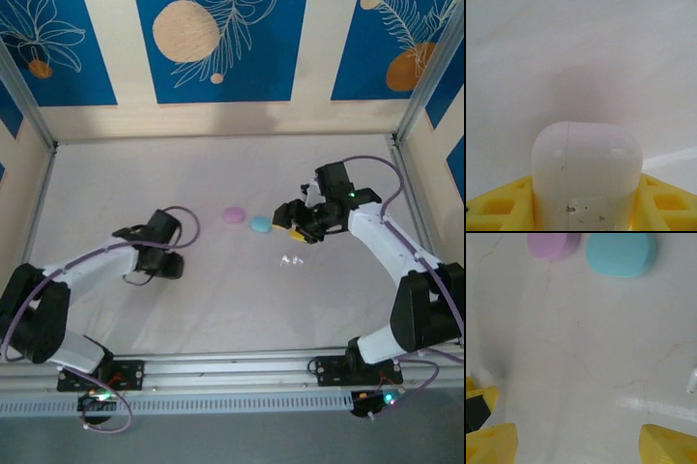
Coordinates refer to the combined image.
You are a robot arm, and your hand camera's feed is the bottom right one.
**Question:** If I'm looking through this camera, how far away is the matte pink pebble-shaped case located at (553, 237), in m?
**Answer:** 0.218 meters

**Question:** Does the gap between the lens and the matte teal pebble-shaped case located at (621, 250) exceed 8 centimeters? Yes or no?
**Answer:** yes

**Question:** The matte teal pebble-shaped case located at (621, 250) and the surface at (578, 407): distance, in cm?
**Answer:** 19.5 centimeters

